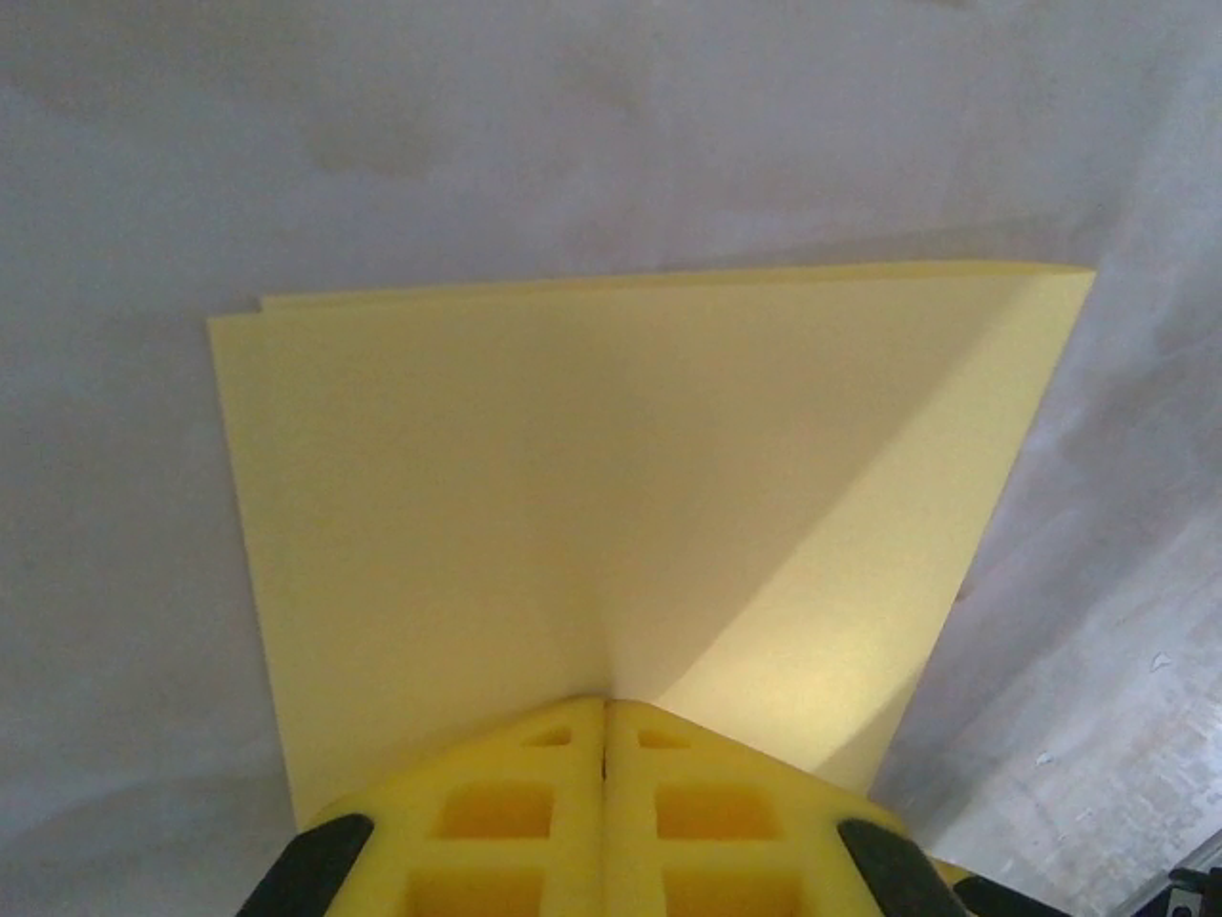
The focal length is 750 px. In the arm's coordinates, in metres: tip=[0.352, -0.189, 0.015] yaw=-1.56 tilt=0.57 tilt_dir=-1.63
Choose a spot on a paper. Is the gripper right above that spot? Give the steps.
Paper: pixel (631, 478)
Where the gripper would land: (601, 734)
Error right in the picture ~ 0.002 m
Error up in the picture ~ 0.037 m
Picture right, in the arm's axes = (cos(yaw), sin(yaw)) = (cos(-1.56), sin(-1.56)) = (0.011, -1.000)
Picture up, in the arm's axes = (-sin(yaw), cos(yaw)) = (1.000, 0.011)
Move = error right * picture right + error up * picture up = 0.002 * (0.011, -1.000) + 0.037 * (1.000, 0.011) = (0.037, -0.002) m
New position = tip + move = (0.352, -0.189) + (0.037, -0.002) = (0.389, -0.191) m
Length of the move = sqrt(0.037**2 + (-0.002)**2) = 0.037 m
Lined up (within 0.02 m)? 0.037 >= 0.02, so no
